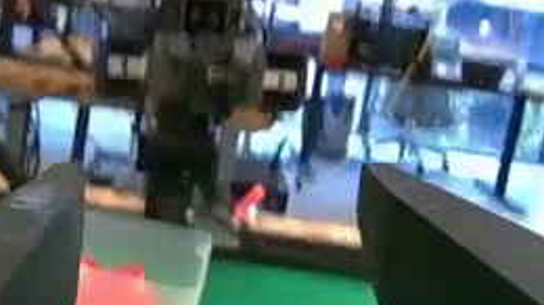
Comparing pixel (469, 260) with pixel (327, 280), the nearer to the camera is pixel (469, 260).
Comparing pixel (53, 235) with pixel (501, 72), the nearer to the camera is pixel (53, 235).
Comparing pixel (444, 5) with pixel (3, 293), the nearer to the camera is pixel (3, 293).
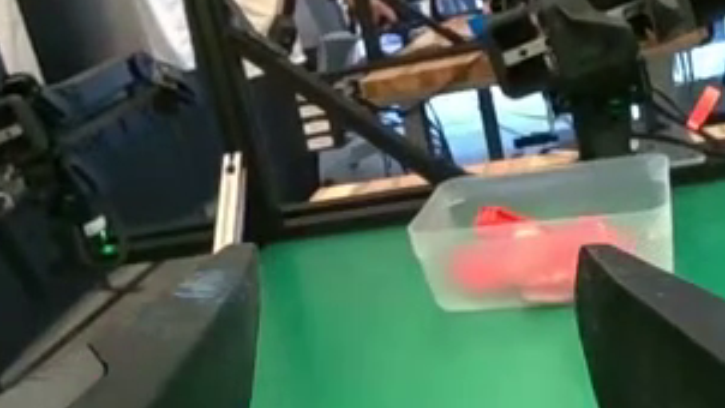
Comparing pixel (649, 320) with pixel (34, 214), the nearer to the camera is pixel (649, 320).
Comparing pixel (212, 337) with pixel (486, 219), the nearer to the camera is pixel (212, 337).
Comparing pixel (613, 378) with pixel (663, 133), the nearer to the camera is pixel (613, 378).
